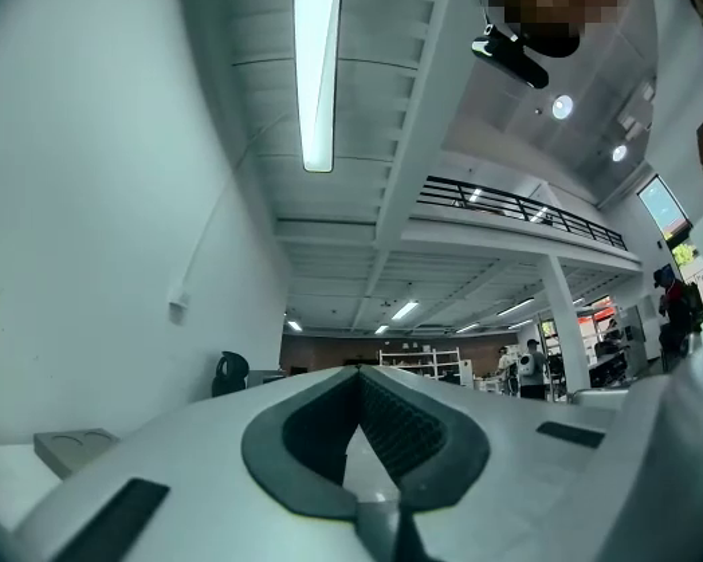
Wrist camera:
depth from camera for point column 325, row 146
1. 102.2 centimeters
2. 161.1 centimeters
1
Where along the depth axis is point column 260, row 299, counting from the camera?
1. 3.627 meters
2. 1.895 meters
2
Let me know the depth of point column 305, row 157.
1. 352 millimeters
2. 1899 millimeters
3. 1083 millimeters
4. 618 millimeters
3
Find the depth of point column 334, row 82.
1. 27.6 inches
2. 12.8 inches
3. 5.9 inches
1
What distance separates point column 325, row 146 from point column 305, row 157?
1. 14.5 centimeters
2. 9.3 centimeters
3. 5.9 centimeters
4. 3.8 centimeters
1
